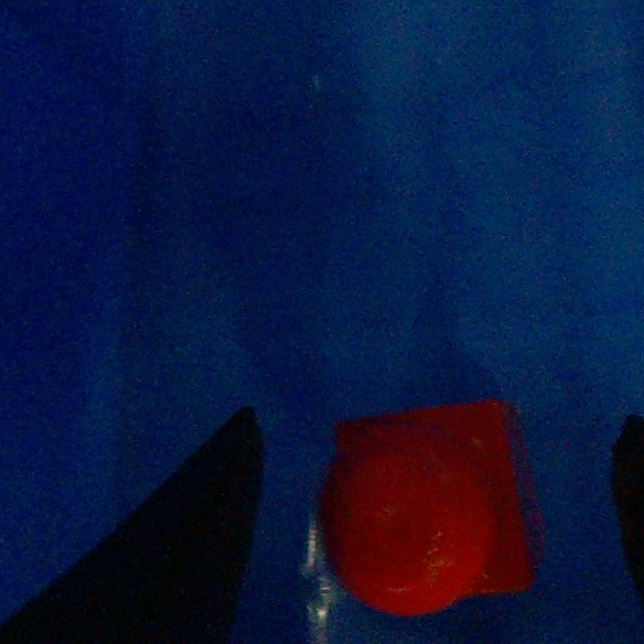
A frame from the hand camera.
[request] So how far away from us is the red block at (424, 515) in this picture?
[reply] Approx. 88 mm
